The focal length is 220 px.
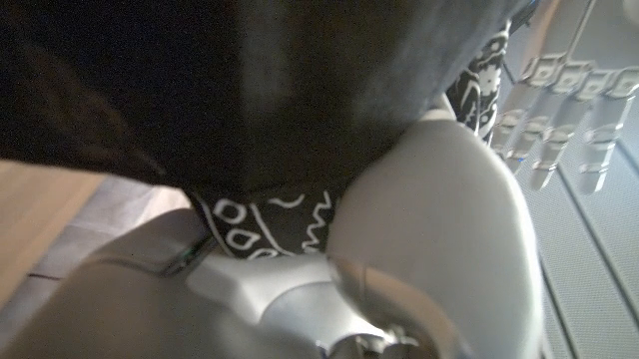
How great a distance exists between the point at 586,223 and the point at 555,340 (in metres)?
0.473

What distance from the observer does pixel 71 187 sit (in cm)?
33.2

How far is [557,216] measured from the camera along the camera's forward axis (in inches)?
41.14

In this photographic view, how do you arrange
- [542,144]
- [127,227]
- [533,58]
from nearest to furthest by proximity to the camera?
[533,58] < [542,144] < [127,227]

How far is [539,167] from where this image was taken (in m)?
0.250

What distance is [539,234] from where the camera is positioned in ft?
3.507

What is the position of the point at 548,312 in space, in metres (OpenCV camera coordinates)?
(0.954, 0.492, 0.944)

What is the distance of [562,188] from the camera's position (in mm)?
1065

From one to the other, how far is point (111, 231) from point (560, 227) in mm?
1588

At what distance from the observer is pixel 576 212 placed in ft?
3.271

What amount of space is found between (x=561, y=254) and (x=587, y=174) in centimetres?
36.5

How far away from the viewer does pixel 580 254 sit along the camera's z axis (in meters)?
0.939

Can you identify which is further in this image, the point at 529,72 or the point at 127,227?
the point at 127,227

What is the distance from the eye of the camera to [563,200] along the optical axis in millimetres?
1046

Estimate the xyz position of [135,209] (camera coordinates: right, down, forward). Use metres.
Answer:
(-0.346, 0.038, 0.408)

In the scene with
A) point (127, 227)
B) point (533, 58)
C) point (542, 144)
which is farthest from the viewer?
point (127, 227)

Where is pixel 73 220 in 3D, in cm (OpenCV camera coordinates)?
(-41.1, 5.1, 36.5)

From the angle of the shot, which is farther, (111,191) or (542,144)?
(111,191)

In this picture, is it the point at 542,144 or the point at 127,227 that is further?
the point at 127,227

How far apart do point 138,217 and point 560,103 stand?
2.014 feet

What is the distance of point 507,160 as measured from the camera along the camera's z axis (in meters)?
0.257

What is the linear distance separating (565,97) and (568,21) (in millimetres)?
61

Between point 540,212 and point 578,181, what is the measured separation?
18.9 centimetres
